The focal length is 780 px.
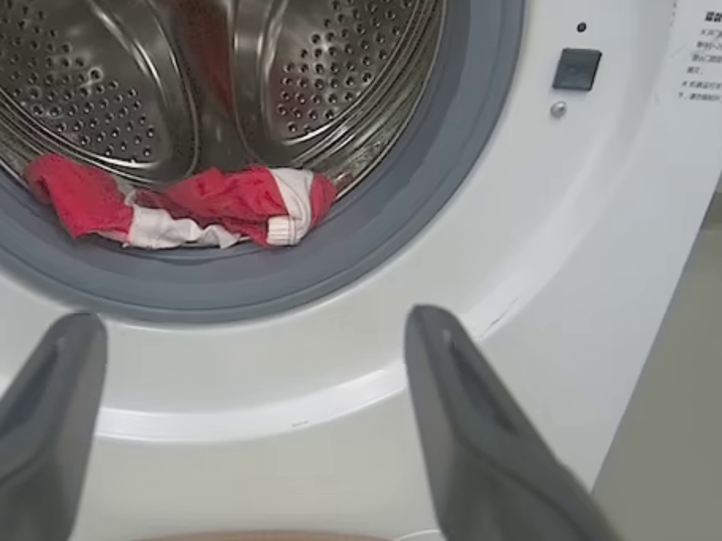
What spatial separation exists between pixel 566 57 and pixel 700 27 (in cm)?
6.6

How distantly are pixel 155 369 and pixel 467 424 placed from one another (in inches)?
16.29

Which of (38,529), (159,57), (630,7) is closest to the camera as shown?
(38,529)

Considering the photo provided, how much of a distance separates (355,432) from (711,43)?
0.991ft

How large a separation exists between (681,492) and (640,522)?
0.082m

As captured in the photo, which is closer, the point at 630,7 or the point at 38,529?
the point at 38,529

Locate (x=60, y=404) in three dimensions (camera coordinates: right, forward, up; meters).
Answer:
(-0.035, 0.086, -0.016)

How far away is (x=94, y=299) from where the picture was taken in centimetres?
43.5

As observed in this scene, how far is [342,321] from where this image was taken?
48.8 centimetres

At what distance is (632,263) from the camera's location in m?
0.485

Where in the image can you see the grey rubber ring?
[174,282]

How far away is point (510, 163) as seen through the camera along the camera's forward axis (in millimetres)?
455

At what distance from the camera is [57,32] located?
27.38 inches

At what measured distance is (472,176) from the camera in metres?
0.456

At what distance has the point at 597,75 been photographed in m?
0.437

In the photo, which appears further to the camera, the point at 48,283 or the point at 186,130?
the point at 186,130

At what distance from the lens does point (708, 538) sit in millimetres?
812

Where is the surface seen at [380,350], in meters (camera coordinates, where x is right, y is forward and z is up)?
(0.011, 0.502, -0.053)
